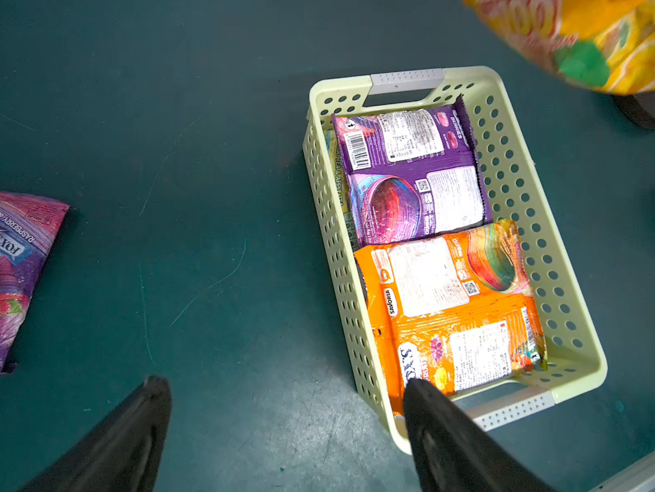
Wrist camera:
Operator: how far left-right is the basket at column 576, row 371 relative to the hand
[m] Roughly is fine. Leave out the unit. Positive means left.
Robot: -0.26
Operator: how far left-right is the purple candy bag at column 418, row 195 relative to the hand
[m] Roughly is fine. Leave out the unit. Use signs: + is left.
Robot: -0.12
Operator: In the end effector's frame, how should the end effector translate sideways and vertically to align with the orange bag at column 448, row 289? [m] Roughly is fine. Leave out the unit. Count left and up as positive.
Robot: (-0.15, -0.06)
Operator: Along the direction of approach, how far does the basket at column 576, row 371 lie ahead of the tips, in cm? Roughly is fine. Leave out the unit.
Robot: 10
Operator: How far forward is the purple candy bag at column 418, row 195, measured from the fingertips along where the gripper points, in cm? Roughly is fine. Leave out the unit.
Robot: 18
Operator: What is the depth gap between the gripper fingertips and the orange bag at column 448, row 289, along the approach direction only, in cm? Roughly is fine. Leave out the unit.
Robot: 14
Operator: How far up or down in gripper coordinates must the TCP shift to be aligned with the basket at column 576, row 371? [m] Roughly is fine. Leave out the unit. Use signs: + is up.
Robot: -0.12
